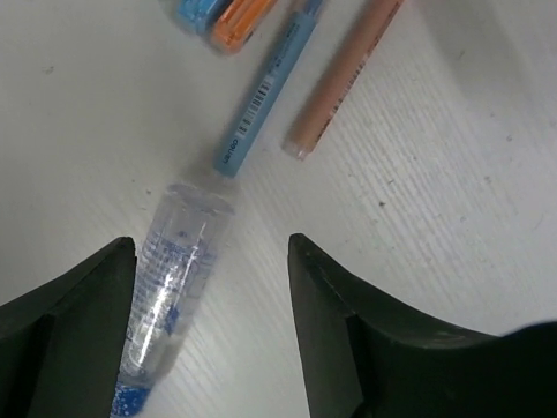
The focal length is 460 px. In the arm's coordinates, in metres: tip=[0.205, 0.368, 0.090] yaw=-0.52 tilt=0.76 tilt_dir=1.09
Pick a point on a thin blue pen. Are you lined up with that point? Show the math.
Thin blue pen: pixel (277, 79)
Going straight down, the gripper lands at: (221, 211)
Offset right in the picture ≈ 0.025 m
Offset up in the picture ≈ 0.058 m
Picture right, in the arm's axes = (cos(yaw), sin(yaw)) = (cos(-0.52), sin(-0.52)) = (0.868, -0.497)
Picture up, in the arm's axes = (-sin(yaw), cos(yaw)) = (0.497, 0.868)
Move = offset right · picture right + offset up · picture up = 0.025 · (0.868, -0.497) + 0.058 · (0.497, 0.868) = (0.051, 0.038) m
New position = tip + move = (0.205, 0.368) + (0.051, 0.038) = (0.256, 0.406) m
Length of the move = √(0.051² + 0.038²) = 0.064 m
Lined up (within 0.02 m)? 0.064 ≥ 0.02, so no
